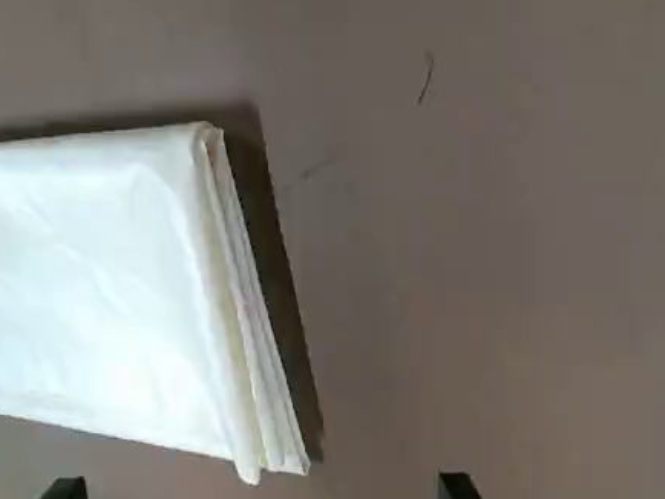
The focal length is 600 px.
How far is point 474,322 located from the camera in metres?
0.291

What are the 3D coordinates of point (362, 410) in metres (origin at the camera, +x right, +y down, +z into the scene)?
(0.017, 0.095, 0.347)

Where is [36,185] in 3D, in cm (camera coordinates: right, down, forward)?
(-17.7, -3.8, 34.5)

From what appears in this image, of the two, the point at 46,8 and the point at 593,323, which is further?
the point at 46,8

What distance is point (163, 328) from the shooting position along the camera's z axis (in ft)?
1.189

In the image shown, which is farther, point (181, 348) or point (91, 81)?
point (181, 348)

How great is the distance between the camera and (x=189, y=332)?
350 mm

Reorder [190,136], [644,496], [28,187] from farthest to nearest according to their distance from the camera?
[28,187] > [644,496] > [190,136]

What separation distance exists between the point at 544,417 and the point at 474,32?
0.616 feet

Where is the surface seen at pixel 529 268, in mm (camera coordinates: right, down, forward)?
(87, 9, 268)

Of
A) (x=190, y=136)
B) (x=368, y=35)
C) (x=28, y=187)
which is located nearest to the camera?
(x=368, y=35)

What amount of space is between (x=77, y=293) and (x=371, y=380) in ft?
0.663

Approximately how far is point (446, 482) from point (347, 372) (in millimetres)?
207

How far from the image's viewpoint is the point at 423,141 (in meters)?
0.260

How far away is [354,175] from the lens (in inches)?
11.04

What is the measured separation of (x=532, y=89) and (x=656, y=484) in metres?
0.204

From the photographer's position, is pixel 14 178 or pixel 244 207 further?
pixel 14 178

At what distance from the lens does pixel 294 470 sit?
37.6 cm

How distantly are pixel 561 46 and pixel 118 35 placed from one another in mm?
206

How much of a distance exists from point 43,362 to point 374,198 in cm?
30.7

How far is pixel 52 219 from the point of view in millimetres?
357

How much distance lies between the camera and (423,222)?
27.7 cm

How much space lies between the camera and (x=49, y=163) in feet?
1.081
